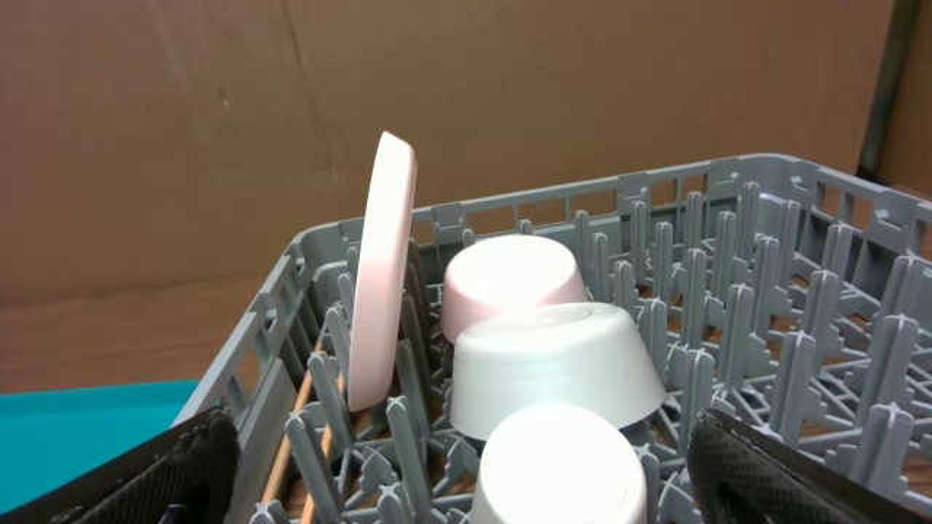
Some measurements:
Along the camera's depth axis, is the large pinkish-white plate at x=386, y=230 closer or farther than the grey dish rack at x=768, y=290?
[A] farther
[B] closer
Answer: B
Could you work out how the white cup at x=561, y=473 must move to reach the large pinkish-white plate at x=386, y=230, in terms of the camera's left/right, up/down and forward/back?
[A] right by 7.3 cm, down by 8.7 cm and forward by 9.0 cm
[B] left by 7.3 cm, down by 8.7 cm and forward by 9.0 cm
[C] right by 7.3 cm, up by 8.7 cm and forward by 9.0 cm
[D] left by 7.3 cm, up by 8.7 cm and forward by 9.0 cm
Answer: D
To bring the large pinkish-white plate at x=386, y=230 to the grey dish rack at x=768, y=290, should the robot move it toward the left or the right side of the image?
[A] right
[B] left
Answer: A
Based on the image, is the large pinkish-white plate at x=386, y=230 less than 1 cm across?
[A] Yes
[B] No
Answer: B
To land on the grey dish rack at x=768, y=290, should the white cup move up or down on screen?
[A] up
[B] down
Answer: A
